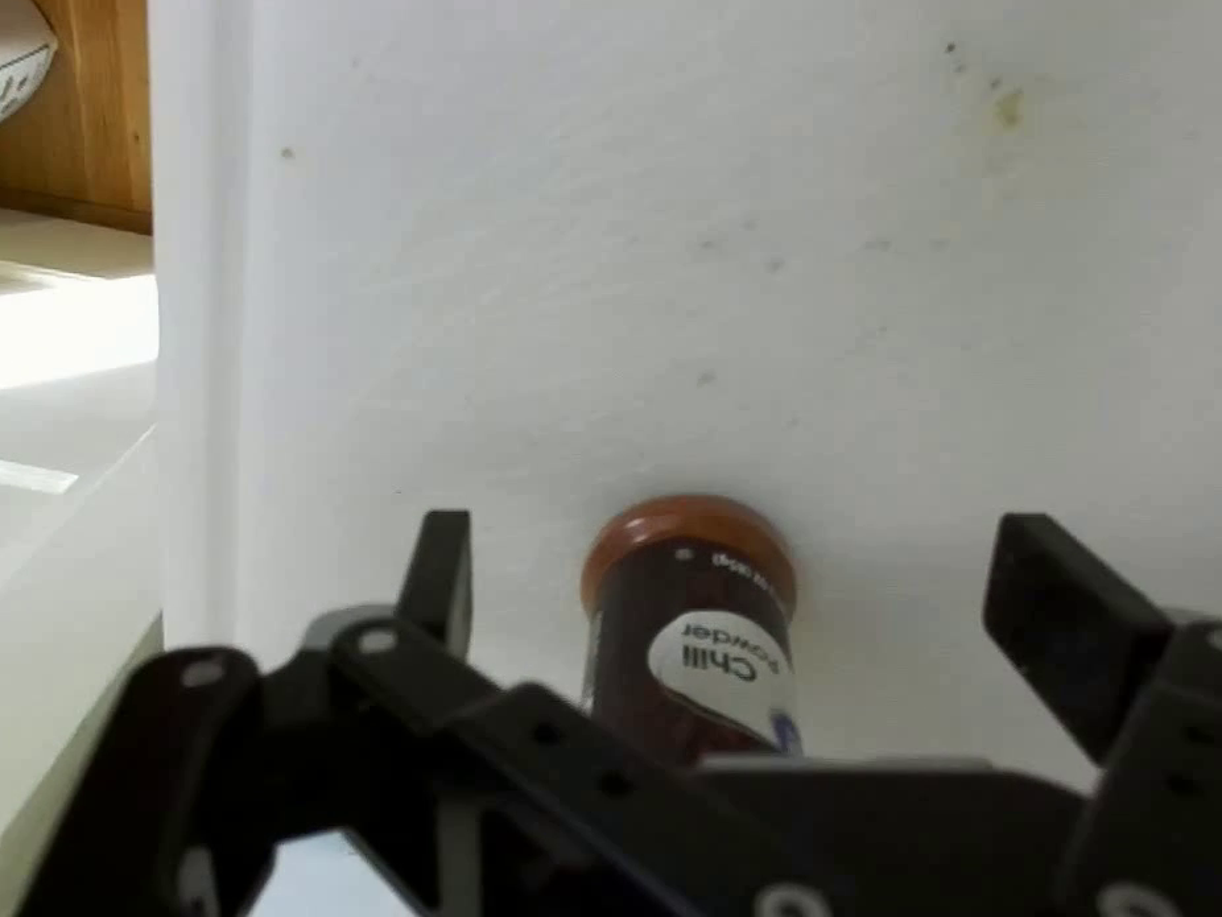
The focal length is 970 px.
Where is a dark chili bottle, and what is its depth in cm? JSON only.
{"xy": [688, 582], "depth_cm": 19.5}
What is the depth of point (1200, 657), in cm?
11.1
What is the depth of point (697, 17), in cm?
17.1
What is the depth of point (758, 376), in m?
0.206
